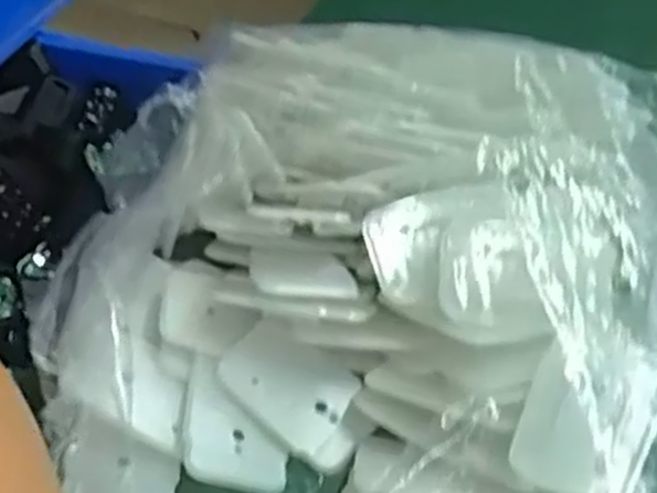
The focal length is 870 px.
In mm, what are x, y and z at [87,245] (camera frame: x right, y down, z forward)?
(-96, 0, 340)

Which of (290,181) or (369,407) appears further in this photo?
(290,181)

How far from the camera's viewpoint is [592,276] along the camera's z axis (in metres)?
0.338

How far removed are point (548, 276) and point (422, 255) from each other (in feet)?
0.177

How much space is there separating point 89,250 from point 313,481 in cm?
13.0

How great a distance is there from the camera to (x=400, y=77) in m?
0.422

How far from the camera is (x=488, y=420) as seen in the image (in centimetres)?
32.5

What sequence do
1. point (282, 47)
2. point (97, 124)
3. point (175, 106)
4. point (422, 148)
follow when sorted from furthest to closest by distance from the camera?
point (97, 124)
point (282, 47)
point (422, 148)
point (175, 106)

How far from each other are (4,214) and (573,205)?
466 millimetres

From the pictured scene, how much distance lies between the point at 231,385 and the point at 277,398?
0.021 m

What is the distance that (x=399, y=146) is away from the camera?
0.397 metres

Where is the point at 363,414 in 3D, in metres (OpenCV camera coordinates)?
(0.014, 0.071, 0.361)

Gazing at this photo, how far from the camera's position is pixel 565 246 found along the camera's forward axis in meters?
0.346

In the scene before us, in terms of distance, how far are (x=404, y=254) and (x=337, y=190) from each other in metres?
0.045

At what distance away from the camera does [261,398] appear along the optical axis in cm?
36.8

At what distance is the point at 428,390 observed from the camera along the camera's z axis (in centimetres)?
34.8

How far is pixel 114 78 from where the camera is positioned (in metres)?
0.753

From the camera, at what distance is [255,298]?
1.185 feet

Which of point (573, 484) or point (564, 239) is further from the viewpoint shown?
point (564, 239)

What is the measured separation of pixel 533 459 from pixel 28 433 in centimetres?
17.9

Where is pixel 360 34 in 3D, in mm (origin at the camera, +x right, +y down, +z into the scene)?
(16, -109, 454)

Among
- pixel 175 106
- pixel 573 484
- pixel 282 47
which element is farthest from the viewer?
pixel 282 47

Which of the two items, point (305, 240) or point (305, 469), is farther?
point (305, 240)
